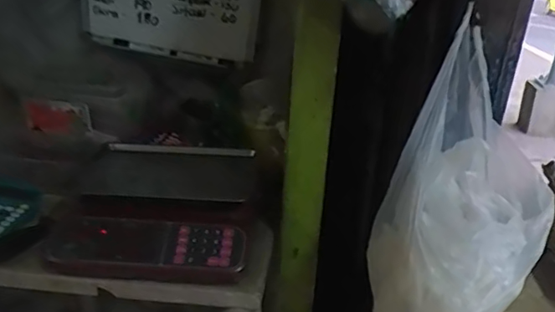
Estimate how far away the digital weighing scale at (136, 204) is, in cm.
95.7
